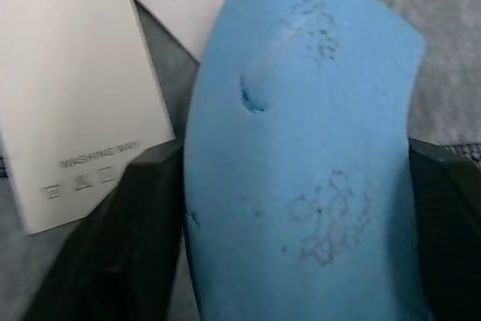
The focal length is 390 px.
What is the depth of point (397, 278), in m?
0.077
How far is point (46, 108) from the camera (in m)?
0.095
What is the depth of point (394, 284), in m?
0.076
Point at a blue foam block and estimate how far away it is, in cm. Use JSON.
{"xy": [301, 227], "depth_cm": 7.1}
